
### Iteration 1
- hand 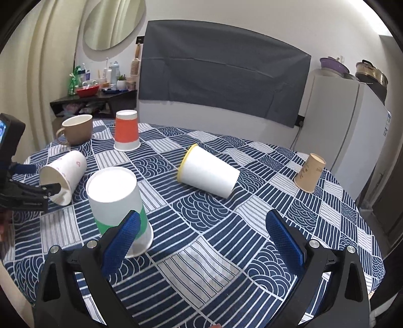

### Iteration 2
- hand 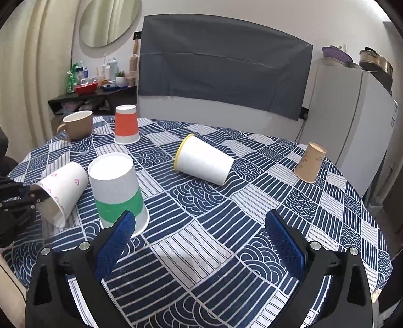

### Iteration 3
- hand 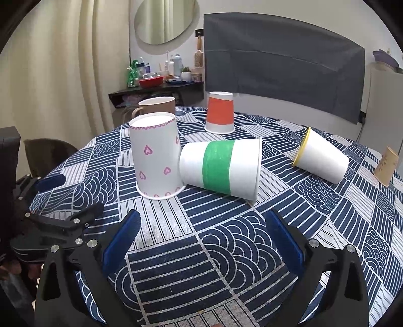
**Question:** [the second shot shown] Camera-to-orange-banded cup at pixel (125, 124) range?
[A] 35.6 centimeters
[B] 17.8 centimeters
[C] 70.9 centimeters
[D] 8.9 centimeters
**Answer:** [A] 35.6 centimeters

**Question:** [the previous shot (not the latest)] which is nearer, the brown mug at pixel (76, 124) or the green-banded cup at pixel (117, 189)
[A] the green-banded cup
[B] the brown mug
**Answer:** [A] the green-banded cup

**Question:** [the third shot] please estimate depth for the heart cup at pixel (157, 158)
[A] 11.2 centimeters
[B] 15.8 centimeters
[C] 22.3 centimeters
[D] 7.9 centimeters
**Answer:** [B] 15.8 centimeters

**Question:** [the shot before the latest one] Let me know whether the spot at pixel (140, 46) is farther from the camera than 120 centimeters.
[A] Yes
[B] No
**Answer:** [B] No

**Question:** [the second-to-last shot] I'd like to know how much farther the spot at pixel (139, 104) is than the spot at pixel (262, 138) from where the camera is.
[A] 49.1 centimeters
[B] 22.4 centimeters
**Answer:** [A] 49.1 centimeters

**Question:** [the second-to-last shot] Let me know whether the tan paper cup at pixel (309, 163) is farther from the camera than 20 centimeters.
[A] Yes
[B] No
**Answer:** [A] Yes

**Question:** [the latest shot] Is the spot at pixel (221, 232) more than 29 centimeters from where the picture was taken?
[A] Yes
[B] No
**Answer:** [B] No

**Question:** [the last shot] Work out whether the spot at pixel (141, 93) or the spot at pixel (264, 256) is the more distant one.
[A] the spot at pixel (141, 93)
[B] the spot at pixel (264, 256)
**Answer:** [A] the spot at pixel (141, 93)

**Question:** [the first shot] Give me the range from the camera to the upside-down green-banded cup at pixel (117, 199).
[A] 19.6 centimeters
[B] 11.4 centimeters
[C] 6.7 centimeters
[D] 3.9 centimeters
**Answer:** [B] 11.4 centimeters

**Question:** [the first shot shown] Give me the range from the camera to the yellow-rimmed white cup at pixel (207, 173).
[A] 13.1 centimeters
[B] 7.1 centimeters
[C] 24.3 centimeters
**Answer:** [C] 24.3 centimeters

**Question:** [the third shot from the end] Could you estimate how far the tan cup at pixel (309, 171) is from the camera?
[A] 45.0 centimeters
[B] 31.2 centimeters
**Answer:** [B] 31.2 centimeters

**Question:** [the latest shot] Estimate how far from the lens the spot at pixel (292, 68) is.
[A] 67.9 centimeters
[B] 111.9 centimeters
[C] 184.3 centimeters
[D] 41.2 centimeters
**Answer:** [A] 67.9 centimeters

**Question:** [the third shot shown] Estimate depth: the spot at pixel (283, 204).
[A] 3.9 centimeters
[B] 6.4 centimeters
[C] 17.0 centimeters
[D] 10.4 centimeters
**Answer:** [C] 17.0 centimeters

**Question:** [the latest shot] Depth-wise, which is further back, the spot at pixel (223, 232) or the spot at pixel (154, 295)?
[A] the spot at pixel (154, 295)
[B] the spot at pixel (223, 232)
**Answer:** [B] the spot at pixel (223, 232)

